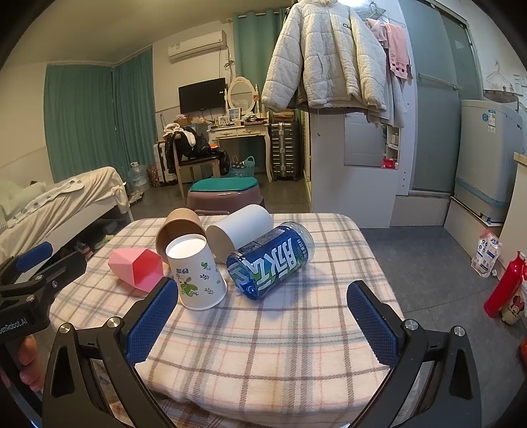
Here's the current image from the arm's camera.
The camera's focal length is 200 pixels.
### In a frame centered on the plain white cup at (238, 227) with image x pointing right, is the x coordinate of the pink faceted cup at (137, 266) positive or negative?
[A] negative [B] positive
A

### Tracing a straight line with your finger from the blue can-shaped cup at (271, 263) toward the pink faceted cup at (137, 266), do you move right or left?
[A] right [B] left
B

